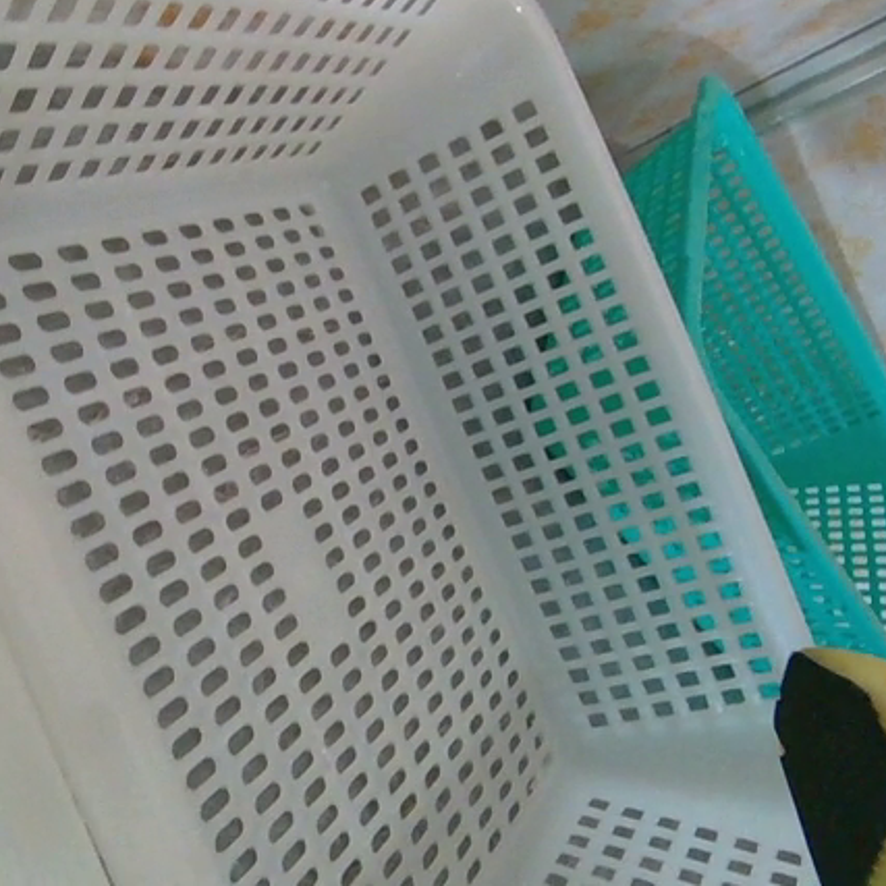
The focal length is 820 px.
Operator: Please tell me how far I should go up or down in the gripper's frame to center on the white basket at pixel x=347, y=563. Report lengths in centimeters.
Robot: down: 11 centimetres
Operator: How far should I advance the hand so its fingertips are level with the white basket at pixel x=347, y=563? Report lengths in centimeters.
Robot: roughly 16 centimetres
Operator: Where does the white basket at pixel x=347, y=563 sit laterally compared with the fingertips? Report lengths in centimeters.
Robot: left: 1 centimetre
